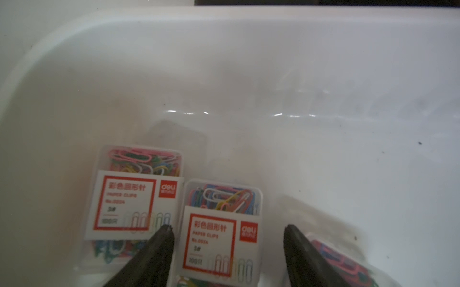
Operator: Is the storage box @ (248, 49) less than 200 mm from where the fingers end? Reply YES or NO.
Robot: YES
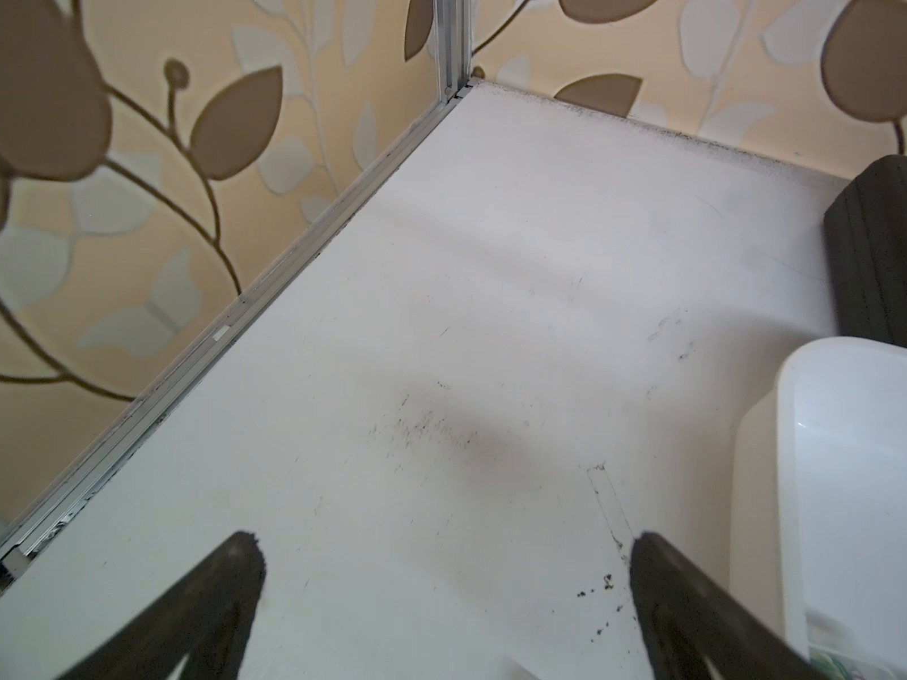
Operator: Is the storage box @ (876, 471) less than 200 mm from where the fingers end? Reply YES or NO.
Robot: NO
